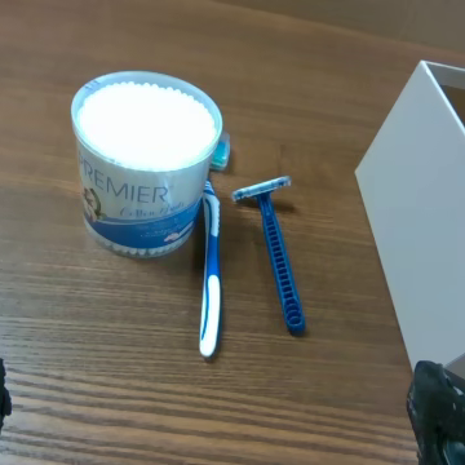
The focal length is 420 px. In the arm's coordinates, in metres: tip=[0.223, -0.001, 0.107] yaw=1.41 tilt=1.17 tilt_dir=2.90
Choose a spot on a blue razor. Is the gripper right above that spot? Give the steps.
Blue razor: pixel (277, 258)
Going straight down, the gripper lands: below the picture
Error right in the picture ≈ 0.064 m
Error up in the picture ≈ 0.126 m
Picture right, in the arm's axes = (cos(yaw), sin(yaw)) = (cos(1.41), sin(1.41)) = (0.160, 0.987)
Picture up, in the arm's axes = (-sin(yaw), cos(yaw)) = (-0.987, 0.160)
Move = error right × picture right + error up × picture up = 0.064 × (0.160, 0.987) + 0.126 × (-0.987, 0.160) = (-0.114, 0.083) m
Target = tip + move = (0.223, -0.001) + (-0.114, 0.083) = (0.109, 0.082) m
Distance to move = √((-0.114)² + 0.083²) = 0.141 m
Lined up (within 0.02 m)? 0.141 ≥ 0.02, so no
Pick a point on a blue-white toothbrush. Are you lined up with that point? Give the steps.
Blue-white toothbrush: pixel (209, 279)
Going straight down, the gripper lands: below the picture
Error right in the picture ≈ 0.020 m
Error up in the picture ≈ 0.102 m
Picture right, in the arm's axes = (cos(yaw), sin(yaw)) = (cos(1.41), sin(1.41)) = (0.160, 0.987)
Picture up, in the arm's axes = (-sin(yaw), cos(yaw)) = (-0.987, 0.160)
Move = error right × picture right + error up × picture up = 0.020 × (0.160, 0.987) + 0.102 × (-0.987, 0.160) = (-0.097, 0.036) m
Target = tip + move = (0.223, -0.001) + (-0.097, 0.036) = (0.126, 0.035) m
Distance to move = √((-0.097)² + 0.036²) = 0.103 m
Lined up (within 0.02 m)? 0.103 ≥ 0.02, so no
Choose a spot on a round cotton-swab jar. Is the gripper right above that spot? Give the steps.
Round cotton-swab jar: pixel (145, 163)
Going straight down, the gripper lands: below the picture
Error right in the picture ≈ -0.024 m
Error up in the picture ≈ 0.122 m
Picture right, in the arm's axes = (cos(yaw), sin(yaw)) = (cos(1.41), sin(1.41)) = (0.160, 0.987)
Picture up, in the arm's axes = (-sin(yaw), cos(yaw)) = (-0.987, 0.160)
Move = error right × picture right + error up × picture up = -0.024 × (0.160, 0.987) + 0.122 × (-0.987, 0.160) = (-0.124, -0.004) m
Target = tip + move = (0.223, -0.001) + (-0.124, -0.004) = (0.099, -0.005) m
Distance to move = √((-0.124)² + (-0.004)²) = 0.124 m
Lined up (within 0.02 m)? 0.124 ≥ 0.02, so no
